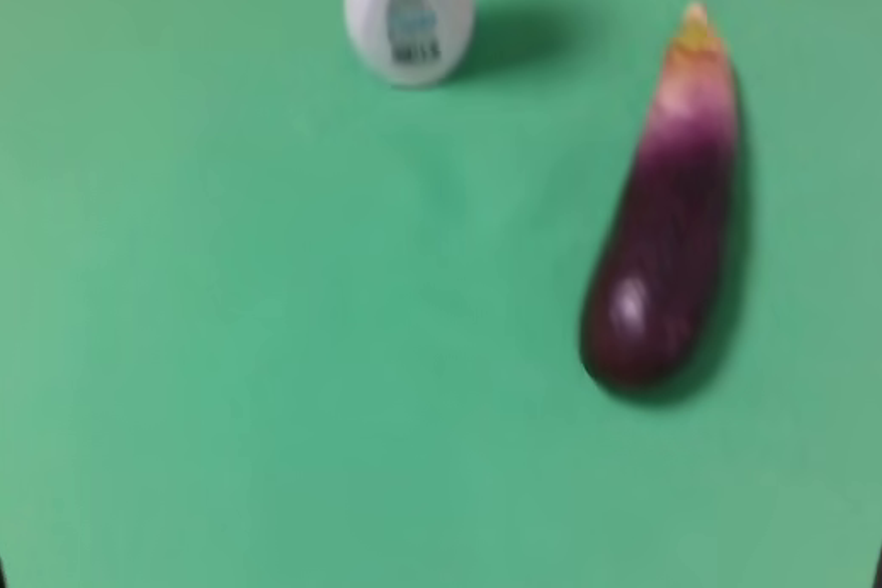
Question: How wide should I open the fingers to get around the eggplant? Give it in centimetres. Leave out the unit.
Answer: 3.6

